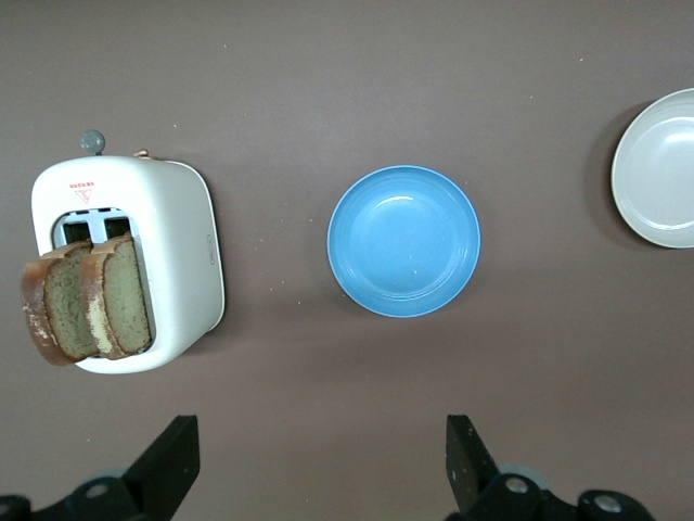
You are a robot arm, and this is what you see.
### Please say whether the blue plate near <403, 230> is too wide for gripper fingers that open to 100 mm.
yes

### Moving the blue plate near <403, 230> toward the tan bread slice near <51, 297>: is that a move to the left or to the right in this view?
left

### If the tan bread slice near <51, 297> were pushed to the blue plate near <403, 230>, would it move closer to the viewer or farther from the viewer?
farther

